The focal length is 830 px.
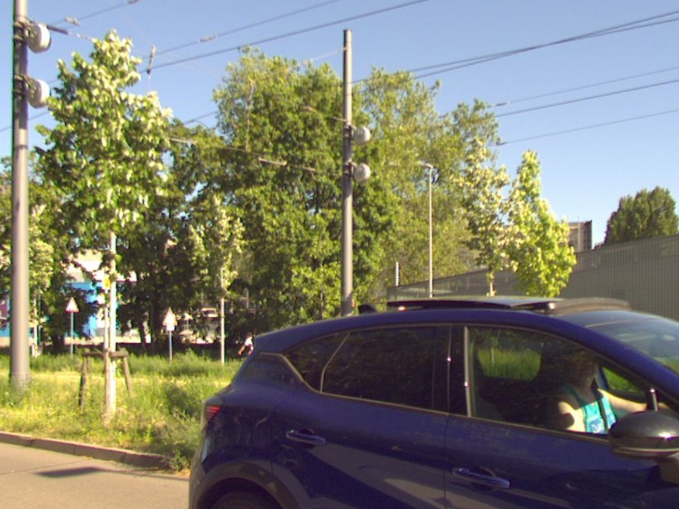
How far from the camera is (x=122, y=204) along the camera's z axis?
40.0 ft

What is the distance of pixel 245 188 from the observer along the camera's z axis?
47193 mm

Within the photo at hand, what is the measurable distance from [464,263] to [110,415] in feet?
174

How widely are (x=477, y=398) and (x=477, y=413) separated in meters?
0.08

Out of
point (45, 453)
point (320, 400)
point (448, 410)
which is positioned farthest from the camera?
point (45, 453)

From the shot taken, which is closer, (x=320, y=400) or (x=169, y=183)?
(x=320, y=400)

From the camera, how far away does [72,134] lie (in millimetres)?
11907

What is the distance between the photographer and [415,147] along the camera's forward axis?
59913mm

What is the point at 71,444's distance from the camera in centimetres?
970

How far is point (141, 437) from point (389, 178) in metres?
45.4

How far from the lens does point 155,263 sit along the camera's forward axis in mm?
53456

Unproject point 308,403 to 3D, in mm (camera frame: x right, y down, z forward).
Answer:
(-145, 677, 3827)

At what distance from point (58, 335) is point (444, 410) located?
173 ft

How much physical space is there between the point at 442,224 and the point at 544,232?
26.1 meters

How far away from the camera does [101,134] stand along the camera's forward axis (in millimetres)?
11549

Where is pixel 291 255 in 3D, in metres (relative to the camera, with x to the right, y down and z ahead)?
(-2.56, 0.08, 44.15)

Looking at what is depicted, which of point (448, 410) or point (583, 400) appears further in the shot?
point (448, 410)

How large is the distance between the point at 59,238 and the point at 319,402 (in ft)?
184

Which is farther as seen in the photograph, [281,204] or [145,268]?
[145,268]

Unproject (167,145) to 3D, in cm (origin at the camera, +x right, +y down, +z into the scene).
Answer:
(-256, -156, 1241)

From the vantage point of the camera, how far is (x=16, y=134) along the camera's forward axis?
15969 mm

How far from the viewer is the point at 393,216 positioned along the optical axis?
4712 cm

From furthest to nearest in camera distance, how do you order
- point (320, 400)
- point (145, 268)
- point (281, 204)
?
point (145, 268) > point (281, 204) > point (320, 400)
